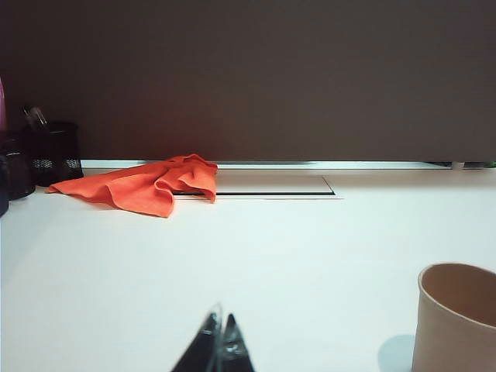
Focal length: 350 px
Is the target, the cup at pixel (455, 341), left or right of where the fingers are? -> Right.
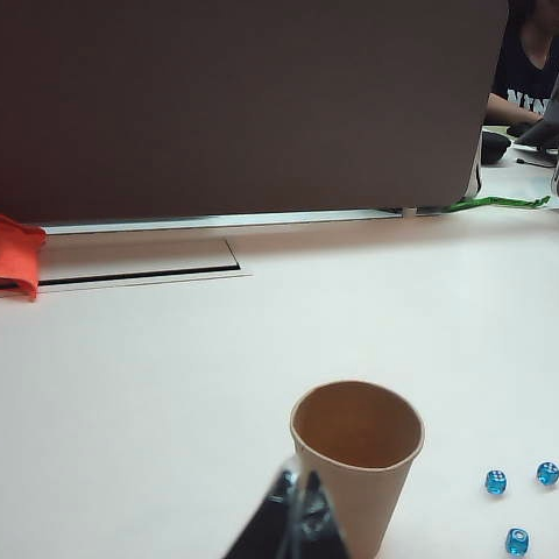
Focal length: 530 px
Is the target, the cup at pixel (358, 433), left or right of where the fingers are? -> Right.
